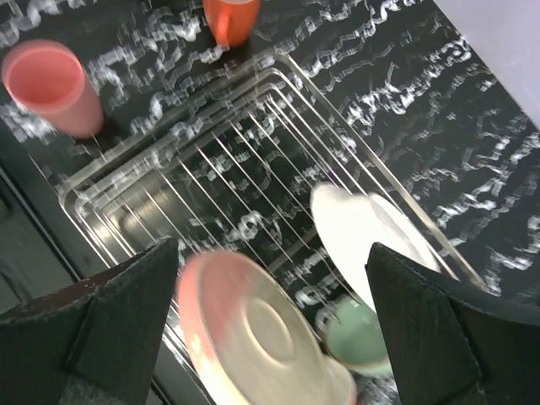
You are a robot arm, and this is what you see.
Operator: Find x, y, z, in inches, such that the cup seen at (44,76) is at the fingertip point plus (x, y, z) along the camera axes x right, y up, z forward.
Robot: (-10.6, 6.8, 9.3)
